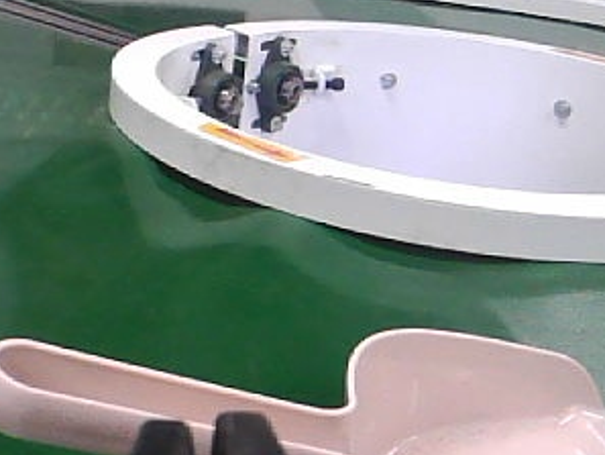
- For this photo, is the point at (23,7) or the point at (310,245) closer to the camera?
- the point at (310,245)
- Estimate the distance between the camera and the point at (573,317). A rough figure will do.
- roughly 0.59 metres
- Determine whether the point at (314,100) is positioned farther from the camera than the point at (196,421). Yes or no?
- yes
- Report the depth value at the point at (94,251). A rough figure will do.
- roughly 0.58 metres
- Need depth of the point at (400,86) from the camera. A rough figure will do.
- roughly 1.19 metres
- If I drew a straight line from the point at (196,421) to the point at (94,251), how long would it be? A rough figure will do.
- roughly 0.28 metres
- The point at (314,100) to the point at (573,317), how far? A rough figure will do.
- roughly 0.61 metres
